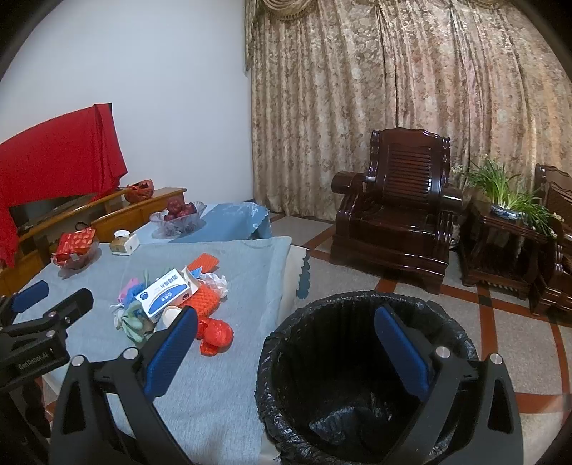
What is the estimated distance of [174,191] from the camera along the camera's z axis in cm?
157.2

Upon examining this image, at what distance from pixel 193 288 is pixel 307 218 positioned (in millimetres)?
2219

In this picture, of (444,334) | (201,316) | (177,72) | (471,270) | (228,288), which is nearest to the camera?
(444,334)

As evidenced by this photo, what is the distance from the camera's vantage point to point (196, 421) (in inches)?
8.04

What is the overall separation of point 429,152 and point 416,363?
1.901 meters

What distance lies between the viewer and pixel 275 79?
2.099 meters

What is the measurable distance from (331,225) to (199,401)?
86.83 inches

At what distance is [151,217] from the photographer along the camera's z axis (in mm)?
843

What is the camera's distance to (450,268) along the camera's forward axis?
1335 millimetres

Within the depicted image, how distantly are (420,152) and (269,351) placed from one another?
1842 mm

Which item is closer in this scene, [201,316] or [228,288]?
[201,316]

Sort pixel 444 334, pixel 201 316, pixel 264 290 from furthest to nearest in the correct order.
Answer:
pixel 264 290 → pixel 201 316 → pixel 444 334

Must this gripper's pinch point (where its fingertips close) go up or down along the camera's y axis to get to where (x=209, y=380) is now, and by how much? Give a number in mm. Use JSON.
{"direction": "down", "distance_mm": 171}

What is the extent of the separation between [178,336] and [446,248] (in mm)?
1341

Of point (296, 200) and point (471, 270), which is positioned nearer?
point (471, 270)

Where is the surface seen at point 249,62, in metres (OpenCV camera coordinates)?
(-0.488, -2.405, 2.140)

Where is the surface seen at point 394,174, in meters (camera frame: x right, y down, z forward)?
(0.900, -0.581, 1.611)

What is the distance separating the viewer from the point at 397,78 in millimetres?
1353

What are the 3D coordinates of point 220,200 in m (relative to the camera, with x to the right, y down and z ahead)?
(-0.769, -0.501, 2.457)

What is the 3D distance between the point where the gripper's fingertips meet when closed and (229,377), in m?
0.240

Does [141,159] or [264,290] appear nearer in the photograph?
[264,290]

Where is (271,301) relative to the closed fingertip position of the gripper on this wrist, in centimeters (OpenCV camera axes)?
(-3.0, 7.5, 28.7)

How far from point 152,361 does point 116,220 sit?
1.617 m

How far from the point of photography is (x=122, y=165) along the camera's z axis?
119.9 centimetres

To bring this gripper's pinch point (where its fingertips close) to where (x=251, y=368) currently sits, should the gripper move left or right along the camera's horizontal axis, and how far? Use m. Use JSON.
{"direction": "left", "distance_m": 0.054}

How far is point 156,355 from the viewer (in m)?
0.069

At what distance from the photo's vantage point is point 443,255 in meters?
1.040
